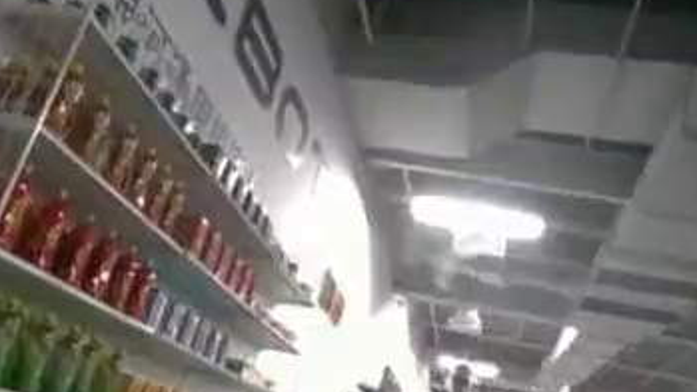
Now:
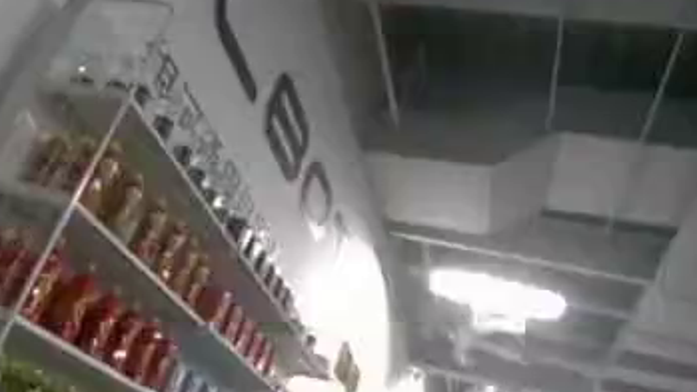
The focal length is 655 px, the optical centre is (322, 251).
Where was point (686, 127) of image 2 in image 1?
[663, 40]
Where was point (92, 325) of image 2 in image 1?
[69, 253]
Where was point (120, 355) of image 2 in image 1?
[98, 283]
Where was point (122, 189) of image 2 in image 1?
[89, 113]
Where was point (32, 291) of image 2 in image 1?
[4, 217]
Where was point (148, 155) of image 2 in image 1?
[114, 77]
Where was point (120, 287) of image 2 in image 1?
[94, 214]
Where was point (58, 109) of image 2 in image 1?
[17, 30]
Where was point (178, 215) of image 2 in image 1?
[149, 140]
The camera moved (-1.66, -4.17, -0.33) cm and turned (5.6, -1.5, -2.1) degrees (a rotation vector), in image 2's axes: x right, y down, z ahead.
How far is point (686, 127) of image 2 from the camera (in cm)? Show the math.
In image 1: (663, 40)
Lens distortion: small
Without the rotation = (663, 40) rotated by (-5.6, 1.5, 2.1) degrees = (682, 119)
Parallax in y = 119 - 127 = -8 px, too small to triangulate
Depth by eye ≈ 310.6 cm
